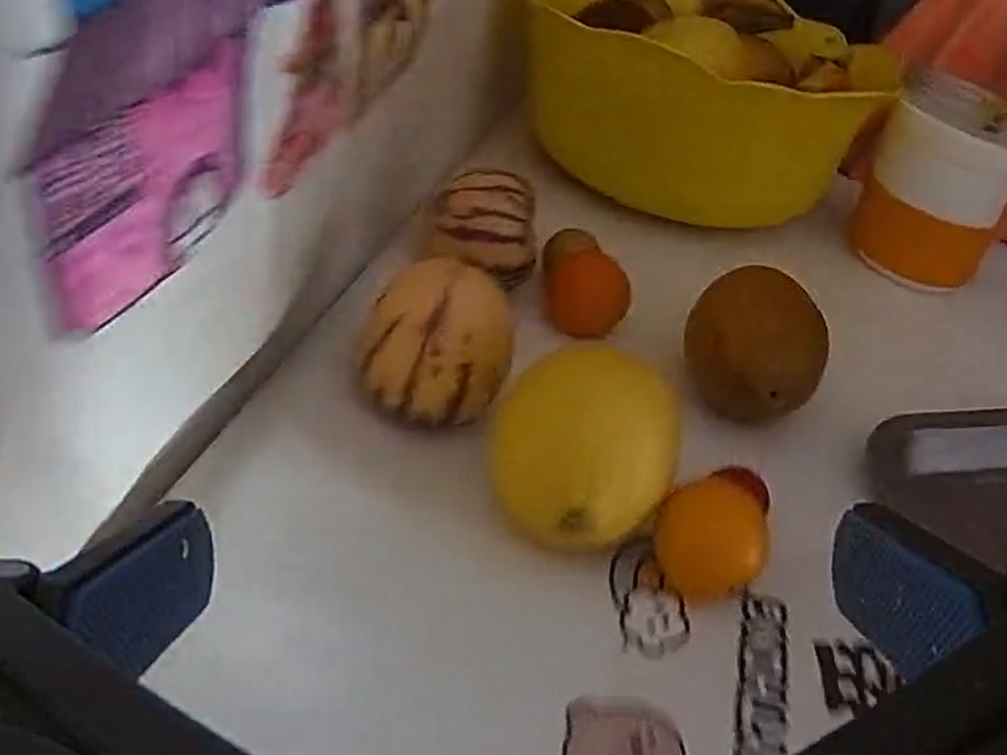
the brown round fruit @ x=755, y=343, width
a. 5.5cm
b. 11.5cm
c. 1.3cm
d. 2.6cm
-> a
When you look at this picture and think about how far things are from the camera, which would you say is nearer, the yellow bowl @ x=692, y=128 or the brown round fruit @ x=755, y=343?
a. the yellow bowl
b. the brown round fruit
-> b
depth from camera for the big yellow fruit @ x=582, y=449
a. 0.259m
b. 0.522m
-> a
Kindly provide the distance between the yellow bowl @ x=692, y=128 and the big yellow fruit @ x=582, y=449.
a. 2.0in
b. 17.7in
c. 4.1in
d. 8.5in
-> d
